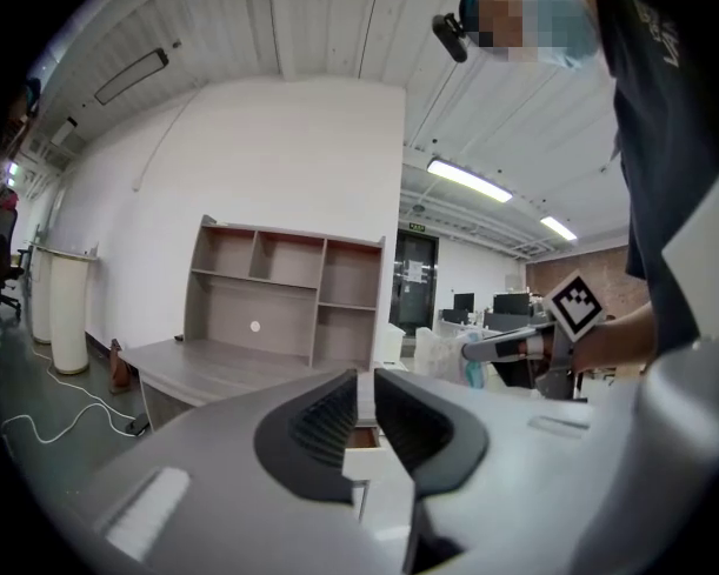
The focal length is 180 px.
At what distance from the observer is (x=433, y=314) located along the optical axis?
367.8cm

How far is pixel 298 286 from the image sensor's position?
70.4 centimetres

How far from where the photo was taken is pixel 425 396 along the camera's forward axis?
0.225ft

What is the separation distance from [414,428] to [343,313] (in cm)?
78.0

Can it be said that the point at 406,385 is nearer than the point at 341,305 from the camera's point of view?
Yes

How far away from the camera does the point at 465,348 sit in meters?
0.221

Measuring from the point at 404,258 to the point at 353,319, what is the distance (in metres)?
3.151

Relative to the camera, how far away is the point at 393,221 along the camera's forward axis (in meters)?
0.911

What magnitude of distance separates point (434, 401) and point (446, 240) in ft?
14.667

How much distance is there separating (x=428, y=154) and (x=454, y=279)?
281.3 centimetres

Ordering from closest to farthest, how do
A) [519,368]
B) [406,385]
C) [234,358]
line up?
[406,385], [519,368], [234,358]

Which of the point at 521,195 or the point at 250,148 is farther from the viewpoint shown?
the point at 521,195

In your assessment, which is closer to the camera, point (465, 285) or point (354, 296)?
point (354, 296)

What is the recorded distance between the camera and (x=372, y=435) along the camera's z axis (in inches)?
16.16

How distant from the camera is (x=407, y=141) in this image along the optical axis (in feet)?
5.664

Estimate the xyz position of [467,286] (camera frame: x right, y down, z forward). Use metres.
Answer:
(2.598, -0.022, 3.845)

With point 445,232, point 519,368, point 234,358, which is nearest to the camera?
point 519,368

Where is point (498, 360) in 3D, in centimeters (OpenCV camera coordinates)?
(17.5, 9.4, 18.0)

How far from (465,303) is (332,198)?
3080 mm

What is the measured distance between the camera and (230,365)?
21.46 inches

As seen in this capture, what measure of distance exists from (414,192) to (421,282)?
1936 millimetres

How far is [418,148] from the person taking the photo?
1.809 m

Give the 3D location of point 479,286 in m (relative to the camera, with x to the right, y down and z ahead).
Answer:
(2.982, -0.021, 3.889)
